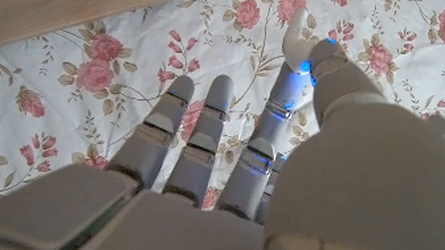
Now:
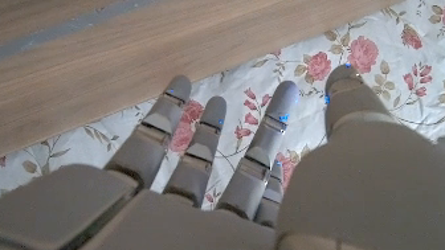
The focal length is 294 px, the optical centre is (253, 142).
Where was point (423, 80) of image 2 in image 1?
[345, 37]
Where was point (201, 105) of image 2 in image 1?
[121, 42]
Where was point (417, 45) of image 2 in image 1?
[343, 2]
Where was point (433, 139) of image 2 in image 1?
hidden
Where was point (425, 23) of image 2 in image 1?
out of view
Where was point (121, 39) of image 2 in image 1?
out of view
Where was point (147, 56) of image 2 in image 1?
out of view
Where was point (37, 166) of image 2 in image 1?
out of view
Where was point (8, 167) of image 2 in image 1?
out of view
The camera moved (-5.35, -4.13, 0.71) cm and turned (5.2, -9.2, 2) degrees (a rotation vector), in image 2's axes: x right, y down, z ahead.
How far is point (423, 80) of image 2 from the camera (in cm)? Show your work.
Same point in image 1: (345, 37)
Lens distortion: small, but non-square pixels can throw off triangulation
Depth ≈ 57.2 cm
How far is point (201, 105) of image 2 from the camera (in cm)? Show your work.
Same point in image 1: (121, 42)
Lens distortion: small, but non-square pixels can throw off triangulation
Depth ≈ 55.2 cm
